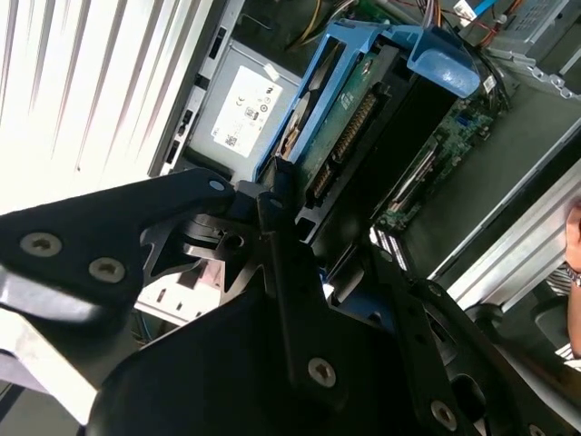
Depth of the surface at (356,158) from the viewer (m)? 0.117
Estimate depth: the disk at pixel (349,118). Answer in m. 0.119
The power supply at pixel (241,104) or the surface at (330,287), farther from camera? power supply at pixel (241,104)
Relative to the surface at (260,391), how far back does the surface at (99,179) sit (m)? 0.500
